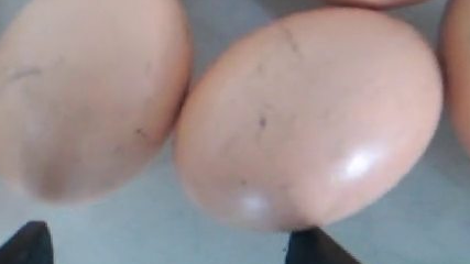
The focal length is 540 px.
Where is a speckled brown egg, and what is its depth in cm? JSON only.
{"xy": [312, 117], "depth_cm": 9.8}
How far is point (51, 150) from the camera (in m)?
0.105
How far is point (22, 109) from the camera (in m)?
0.106
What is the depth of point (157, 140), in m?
0.111
